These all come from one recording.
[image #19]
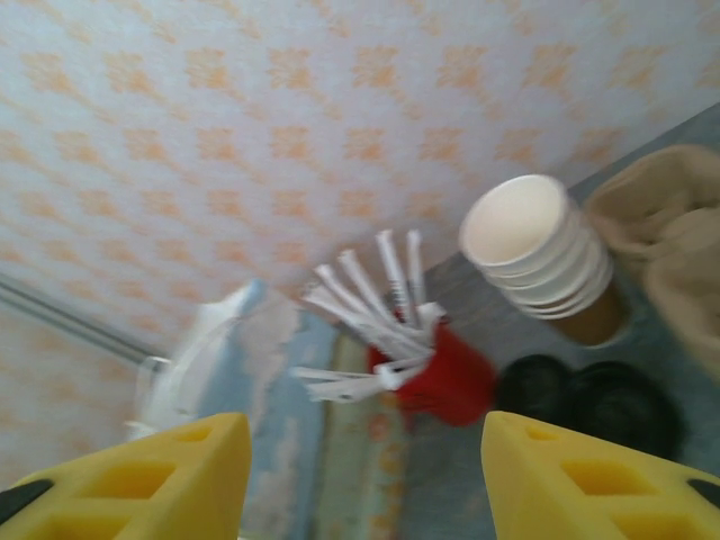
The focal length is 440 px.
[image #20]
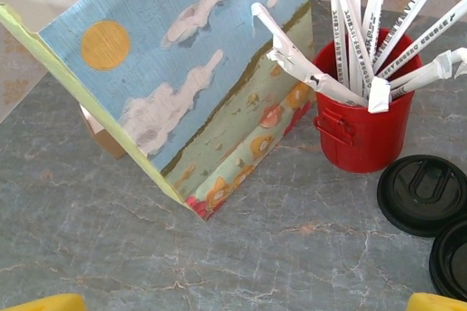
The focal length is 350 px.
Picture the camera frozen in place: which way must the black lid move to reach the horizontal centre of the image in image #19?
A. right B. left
B
